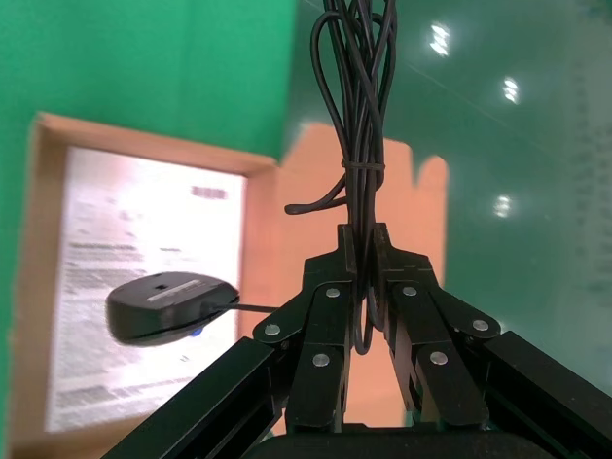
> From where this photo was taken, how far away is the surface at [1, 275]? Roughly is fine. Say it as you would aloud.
two hundred ninety-seven millimetres
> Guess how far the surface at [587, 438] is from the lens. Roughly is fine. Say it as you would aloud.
seventy-two millimetres
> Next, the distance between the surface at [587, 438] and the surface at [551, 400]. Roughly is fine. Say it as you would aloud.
eight millimetres
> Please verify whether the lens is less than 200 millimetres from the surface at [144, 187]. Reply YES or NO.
NO
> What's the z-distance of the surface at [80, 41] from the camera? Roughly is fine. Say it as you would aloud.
three hundred twenty-seven millimetres
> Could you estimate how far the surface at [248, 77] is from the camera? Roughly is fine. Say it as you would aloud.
four hundred fourteen millimetres
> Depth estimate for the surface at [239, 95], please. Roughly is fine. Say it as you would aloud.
four hundred eight millimetres
